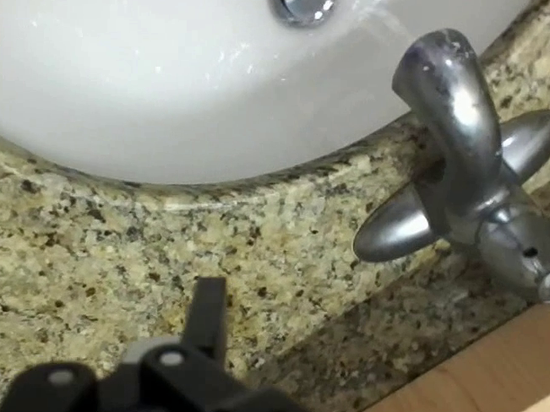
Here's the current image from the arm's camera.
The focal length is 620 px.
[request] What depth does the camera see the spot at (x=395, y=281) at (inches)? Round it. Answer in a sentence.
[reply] The distance from the camera to the spot at (x=395, y=281) comes out to 18 inches.
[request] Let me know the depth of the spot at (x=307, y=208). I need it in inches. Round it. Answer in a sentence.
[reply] From the viewpoint of this photo, the spot at (x=307, y=208) is 16 inches away.
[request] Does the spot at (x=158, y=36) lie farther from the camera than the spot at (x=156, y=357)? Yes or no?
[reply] Yes
